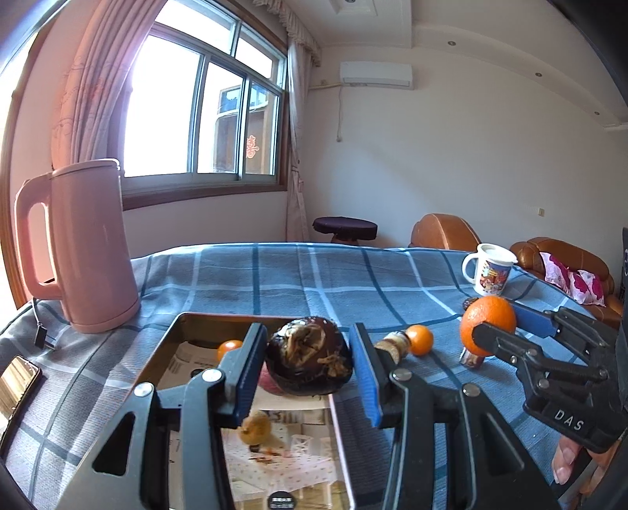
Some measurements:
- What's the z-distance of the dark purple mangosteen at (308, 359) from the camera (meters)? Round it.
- 0.10 m.
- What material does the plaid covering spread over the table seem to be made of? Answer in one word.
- Fabric
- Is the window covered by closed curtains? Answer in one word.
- No
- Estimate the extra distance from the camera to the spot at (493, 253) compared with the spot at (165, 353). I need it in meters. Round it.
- 0.23 m.
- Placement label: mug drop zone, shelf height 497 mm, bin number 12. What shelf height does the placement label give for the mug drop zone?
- 497 mm
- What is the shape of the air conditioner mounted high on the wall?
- A long rectangular box
